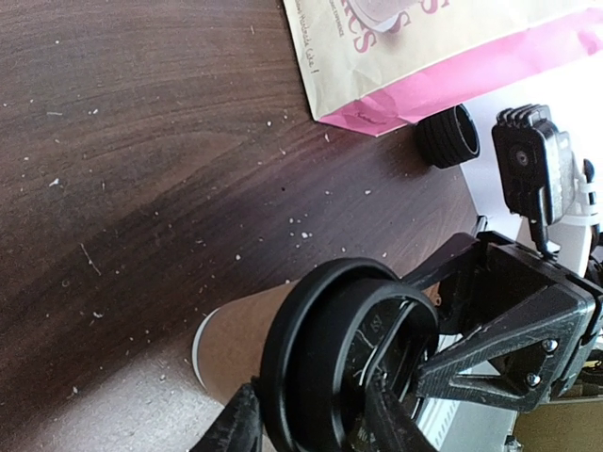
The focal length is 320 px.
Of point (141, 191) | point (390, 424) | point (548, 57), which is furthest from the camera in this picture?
point (548, 57)

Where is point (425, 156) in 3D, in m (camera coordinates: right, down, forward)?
(0.168, -0.114, 0.434)

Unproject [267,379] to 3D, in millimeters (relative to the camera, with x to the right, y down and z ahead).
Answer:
(-13, 42, 86)

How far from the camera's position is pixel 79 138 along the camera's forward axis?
13.4cm

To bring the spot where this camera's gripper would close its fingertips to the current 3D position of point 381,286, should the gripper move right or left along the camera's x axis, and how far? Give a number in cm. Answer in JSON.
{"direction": "right", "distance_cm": 2.3}

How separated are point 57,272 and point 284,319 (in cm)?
11.6

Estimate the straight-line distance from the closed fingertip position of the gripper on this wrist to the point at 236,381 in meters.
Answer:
0.04

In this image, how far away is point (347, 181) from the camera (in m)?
0.29

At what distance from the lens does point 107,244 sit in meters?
0.14

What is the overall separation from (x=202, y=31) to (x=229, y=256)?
17.6 cm

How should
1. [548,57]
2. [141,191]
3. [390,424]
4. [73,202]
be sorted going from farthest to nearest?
[548,57] → [141,191] → [73,202] → [390,424]

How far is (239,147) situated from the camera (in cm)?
21.1

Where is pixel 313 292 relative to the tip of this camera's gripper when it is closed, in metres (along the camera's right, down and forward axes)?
(0.000, -0.034, 0.005)

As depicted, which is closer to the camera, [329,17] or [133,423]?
[133,423]

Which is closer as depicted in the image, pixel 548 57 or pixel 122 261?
pixel 122 261

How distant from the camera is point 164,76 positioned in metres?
0.18

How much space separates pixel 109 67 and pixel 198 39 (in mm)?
78

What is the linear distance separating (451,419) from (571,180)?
1.239 feet

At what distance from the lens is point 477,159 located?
0.57 m

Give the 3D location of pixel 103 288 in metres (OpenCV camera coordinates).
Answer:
(-0.103, 0.026, 0.132)

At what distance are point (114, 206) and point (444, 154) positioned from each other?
0.41m

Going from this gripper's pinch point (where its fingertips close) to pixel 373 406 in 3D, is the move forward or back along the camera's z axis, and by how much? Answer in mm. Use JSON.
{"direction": "back", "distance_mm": 18}

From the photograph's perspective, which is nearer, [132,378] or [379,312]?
[379,312]

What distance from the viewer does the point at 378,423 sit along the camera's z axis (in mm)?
68

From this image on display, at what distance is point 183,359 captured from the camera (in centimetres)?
15.4

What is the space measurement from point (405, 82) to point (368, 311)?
19.1 cm

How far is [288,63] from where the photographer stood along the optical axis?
0.879ft
